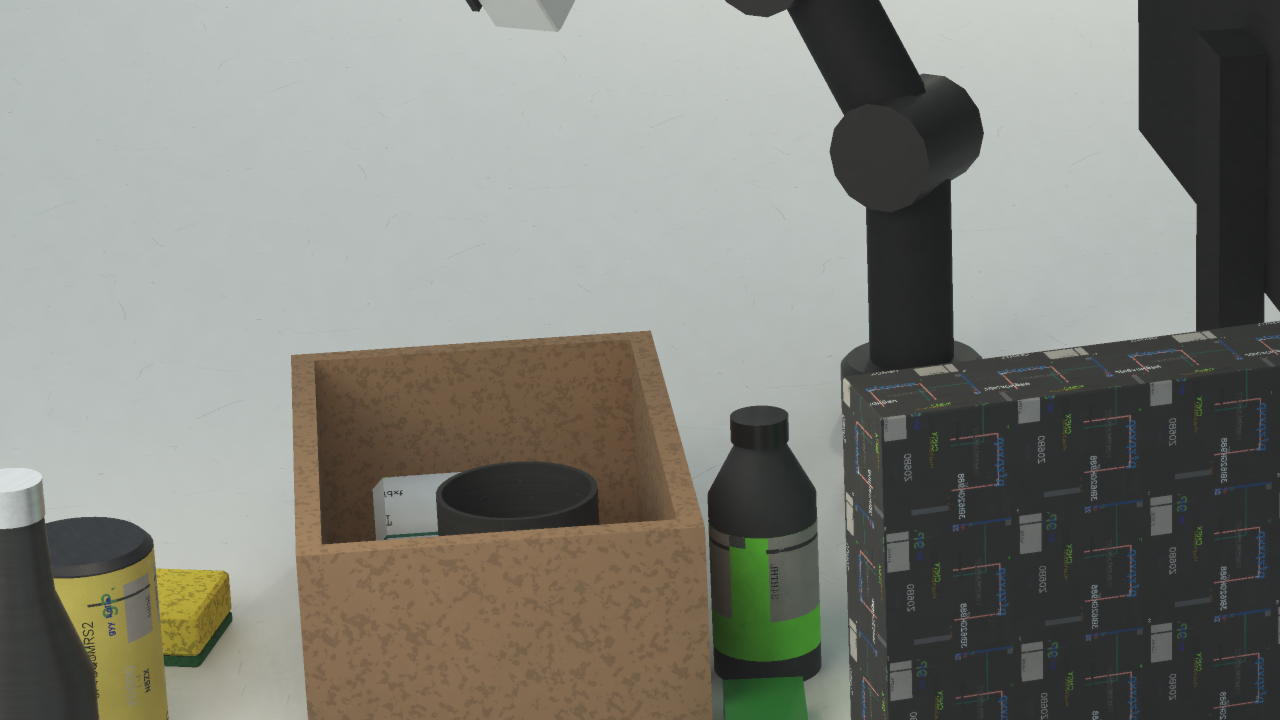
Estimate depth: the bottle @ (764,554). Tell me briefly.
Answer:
Around 7.0 feet.
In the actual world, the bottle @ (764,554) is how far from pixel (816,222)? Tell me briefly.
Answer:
Just about 2.6 feet.
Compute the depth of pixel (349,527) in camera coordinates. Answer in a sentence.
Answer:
The depth is 7.7 feet.
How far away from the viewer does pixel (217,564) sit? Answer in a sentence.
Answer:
It's about 7.7 feet away.
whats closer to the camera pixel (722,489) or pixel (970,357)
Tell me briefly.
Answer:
Should be pixel (722,489).
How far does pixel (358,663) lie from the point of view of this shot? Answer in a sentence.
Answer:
I'd say 6.8 feet.
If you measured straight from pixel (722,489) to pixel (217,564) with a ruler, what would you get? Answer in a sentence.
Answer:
That's roughly 1.2 feet.
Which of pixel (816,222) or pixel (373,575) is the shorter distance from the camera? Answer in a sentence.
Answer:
Pixel (373,575) is the nearer one.
